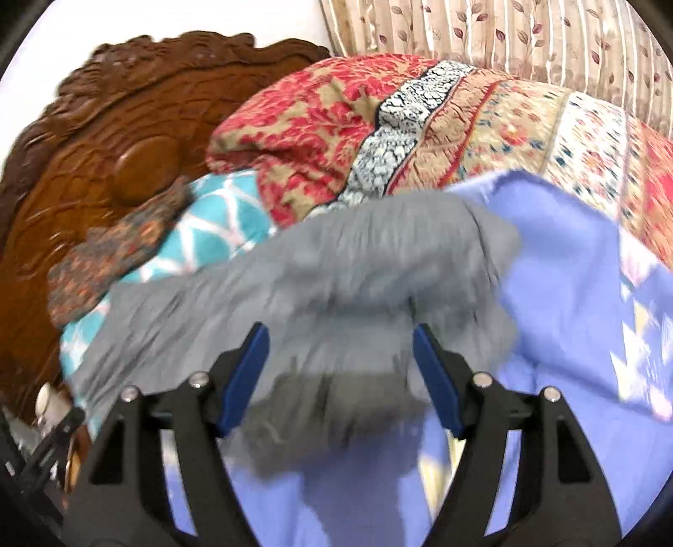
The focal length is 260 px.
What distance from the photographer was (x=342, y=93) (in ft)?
1.377

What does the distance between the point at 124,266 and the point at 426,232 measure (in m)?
0.441

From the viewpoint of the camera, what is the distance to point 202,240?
392mm

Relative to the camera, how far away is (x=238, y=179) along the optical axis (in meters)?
0.472

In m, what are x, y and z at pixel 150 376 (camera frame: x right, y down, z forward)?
(-0.197, 0.114, 0.198)

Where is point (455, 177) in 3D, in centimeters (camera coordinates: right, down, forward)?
(16.5, -12.8, 32.8)

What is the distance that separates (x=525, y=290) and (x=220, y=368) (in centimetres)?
31.5

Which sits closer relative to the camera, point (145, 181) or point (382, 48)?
point (145, 181)

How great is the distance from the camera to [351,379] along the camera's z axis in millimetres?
176

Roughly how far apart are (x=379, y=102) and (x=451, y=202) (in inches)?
11.56

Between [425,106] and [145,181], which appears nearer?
[425,106]

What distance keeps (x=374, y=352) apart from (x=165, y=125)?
30.43 inches

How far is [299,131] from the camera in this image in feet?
1.468

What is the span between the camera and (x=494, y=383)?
6.7 centimetres

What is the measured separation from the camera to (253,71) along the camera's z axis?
0.656 metres

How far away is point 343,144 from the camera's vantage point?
44.7cm

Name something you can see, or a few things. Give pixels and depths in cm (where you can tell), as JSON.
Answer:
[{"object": "blue bedsheet", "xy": [568, 295]}, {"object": "grey garment", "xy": [337, 286], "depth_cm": 23.0}]

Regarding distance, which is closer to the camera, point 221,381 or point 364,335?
point 221,381
